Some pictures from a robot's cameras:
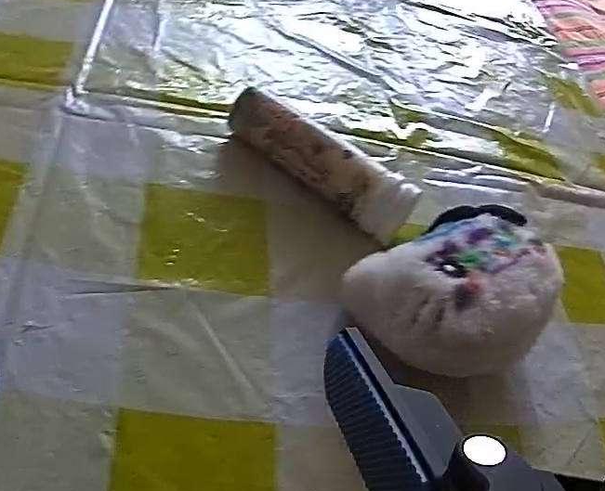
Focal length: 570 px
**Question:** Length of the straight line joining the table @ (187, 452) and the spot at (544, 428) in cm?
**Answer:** 16.1 cm.

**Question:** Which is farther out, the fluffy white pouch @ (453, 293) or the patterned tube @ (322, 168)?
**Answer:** The patterned tube.

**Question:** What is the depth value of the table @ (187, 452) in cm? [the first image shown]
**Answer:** 18.3 cm.

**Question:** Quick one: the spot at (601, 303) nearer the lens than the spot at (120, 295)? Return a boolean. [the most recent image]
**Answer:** False

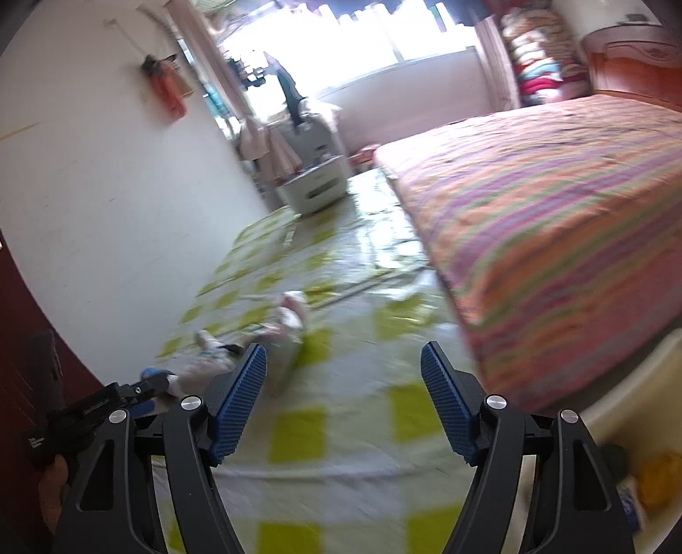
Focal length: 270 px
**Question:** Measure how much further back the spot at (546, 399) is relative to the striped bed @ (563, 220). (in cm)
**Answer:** 6.0 cm.

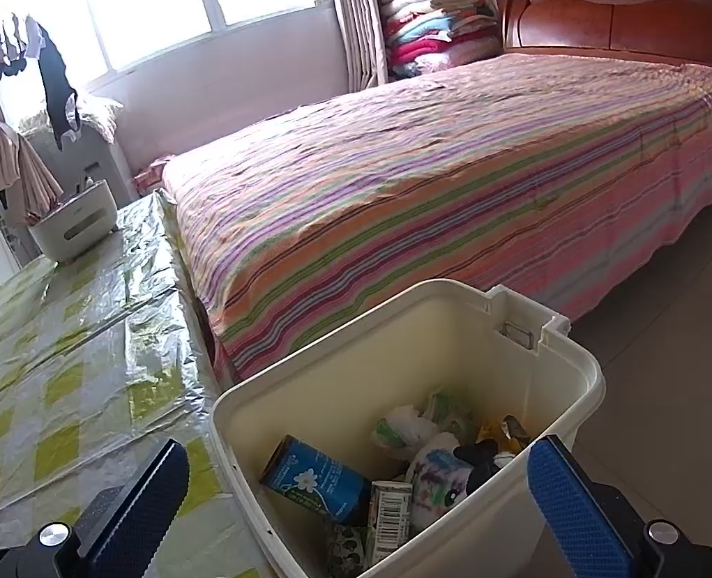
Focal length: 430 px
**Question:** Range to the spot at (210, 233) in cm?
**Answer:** 64.2 cm.

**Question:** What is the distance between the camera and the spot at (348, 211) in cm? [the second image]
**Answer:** 66.1 cm.

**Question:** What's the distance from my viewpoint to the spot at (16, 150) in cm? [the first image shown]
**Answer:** 24.0 cm.

